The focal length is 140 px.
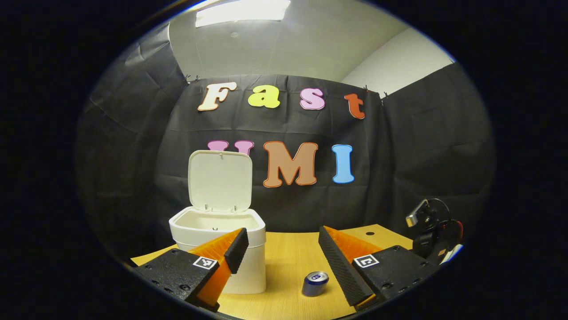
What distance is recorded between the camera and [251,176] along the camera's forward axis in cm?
40.8

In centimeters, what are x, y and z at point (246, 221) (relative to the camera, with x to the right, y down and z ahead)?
(-11.5, 20.9, 38.3)

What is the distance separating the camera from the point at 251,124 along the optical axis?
2.745 ft

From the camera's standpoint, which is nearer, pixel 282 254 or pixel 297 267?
pixel 297 267

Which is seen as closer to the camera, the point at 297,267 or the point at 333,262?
the point at 333,262

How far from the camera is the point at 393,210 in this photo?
28.00 inches

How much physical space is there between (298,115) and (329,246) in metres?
0.893

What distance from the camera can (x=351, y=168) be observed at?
85.9 cm

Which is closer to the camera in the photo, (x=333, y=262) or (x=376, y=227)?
(x=333, y=262)

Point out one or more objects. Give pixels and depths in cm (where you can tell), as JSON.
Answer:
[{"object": "light wooden counter", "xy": [288, 266], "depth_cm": 38.7}, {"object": "white plastic desktop bin", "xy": [242, 266]}, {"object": "blue pop can", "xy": [315, 284]}]

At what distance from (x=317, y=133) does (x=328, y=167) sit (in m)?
0.259

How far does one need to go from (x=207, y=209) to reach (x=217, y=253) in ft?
1.135

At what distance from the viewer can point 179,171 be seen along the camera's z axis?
0.730m

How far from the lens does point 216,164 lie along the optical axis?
0.366 m

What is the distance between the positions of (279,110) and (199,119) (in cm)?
55.9

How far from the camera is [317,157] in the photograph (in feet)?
2.846

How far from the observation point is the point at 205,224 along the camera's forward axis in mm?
345

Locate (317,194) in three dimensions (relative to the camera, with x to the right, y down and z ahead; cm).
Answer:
(21.6, 23.7, 85.6)
